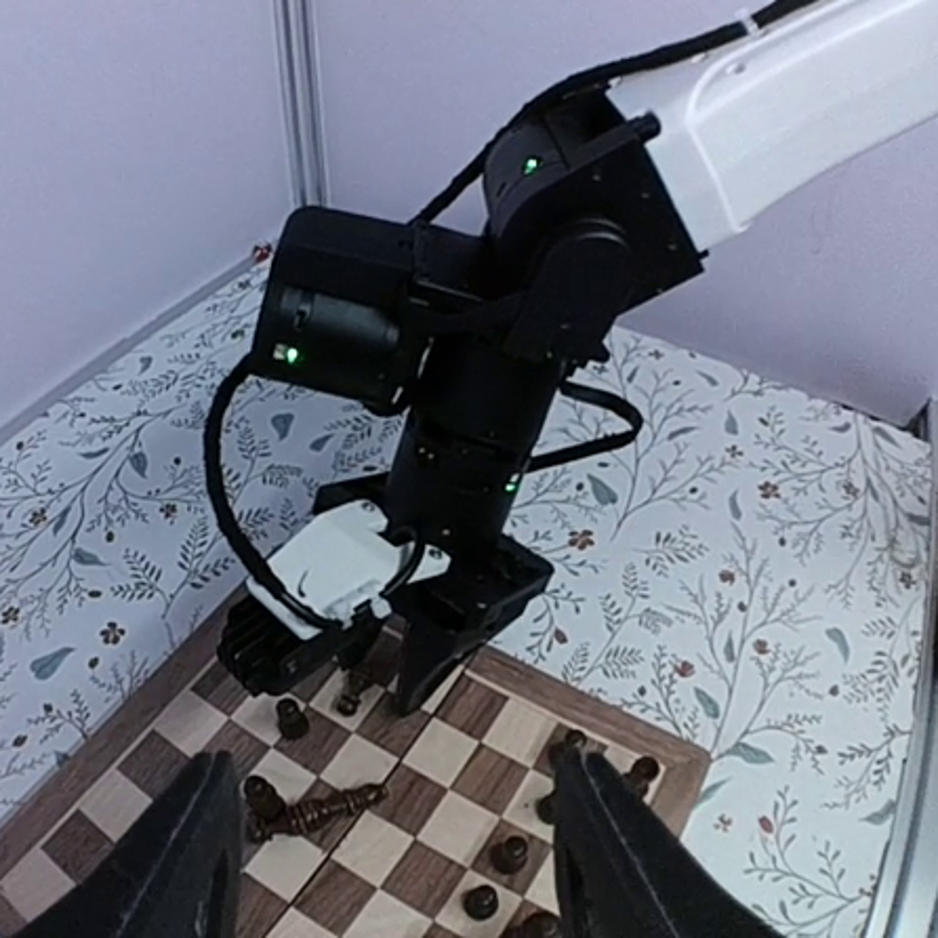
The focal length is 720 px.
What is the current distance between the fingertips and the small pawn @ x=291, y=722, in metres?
0.265 metres
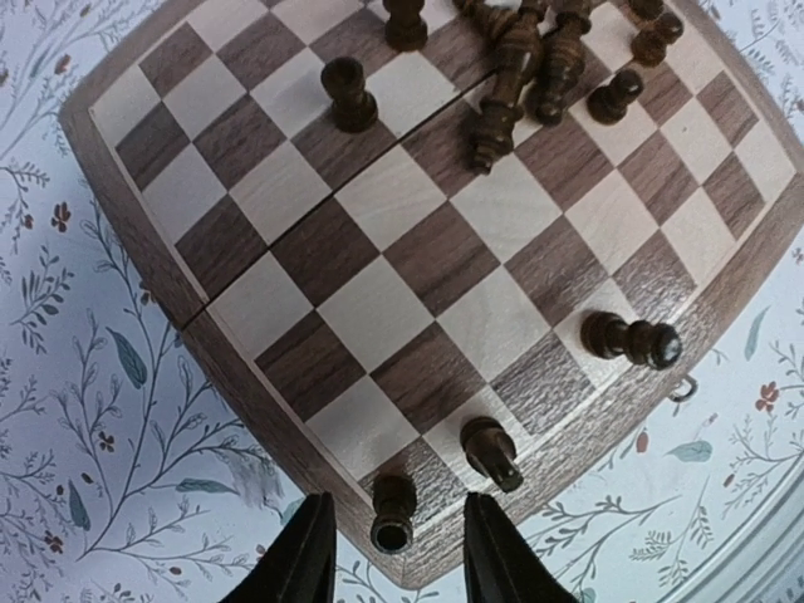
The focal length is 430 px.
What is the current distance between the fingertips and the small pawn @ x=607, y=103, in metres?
0.152 metres
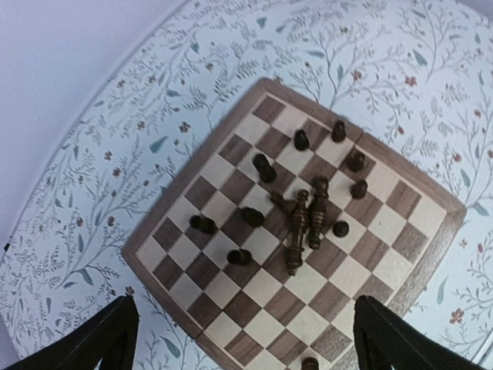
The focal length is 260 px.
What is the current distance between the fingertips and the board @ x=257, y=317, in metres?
0.161 metres
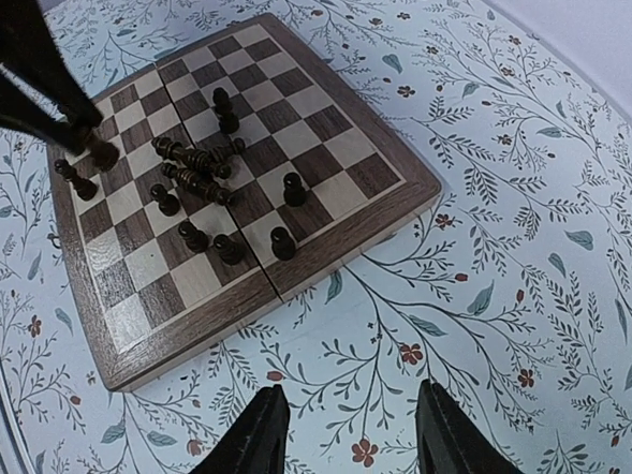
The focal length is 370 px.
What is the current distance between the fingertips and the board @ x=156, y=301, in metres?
0.184 metres
